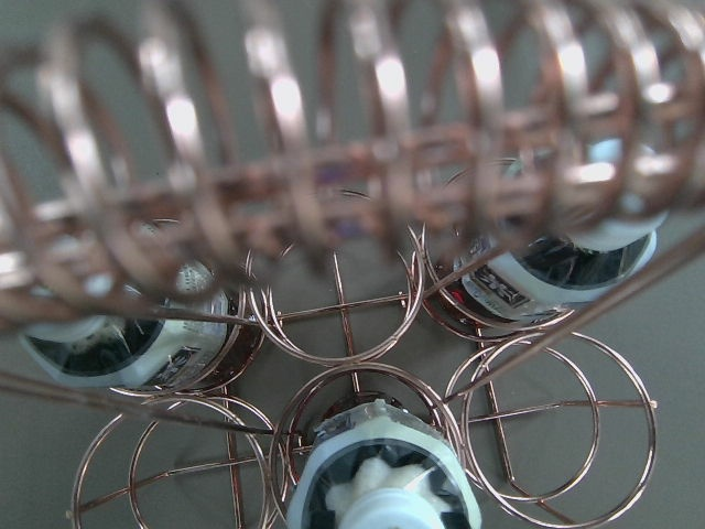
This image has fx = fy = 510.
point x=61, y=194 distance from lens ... 37.6 centimeters
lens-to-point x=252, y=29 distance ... 41.0 centimeters
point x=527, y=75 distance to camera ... 39.5 centimeters
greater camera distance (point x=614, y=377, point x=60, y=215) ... Point x=614, y=377
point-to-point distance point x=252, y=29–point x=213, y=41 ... 3.3 centimeters
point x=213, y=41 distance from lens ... 40.6 centimeters
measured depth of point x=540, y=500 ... 31.2 centimeters
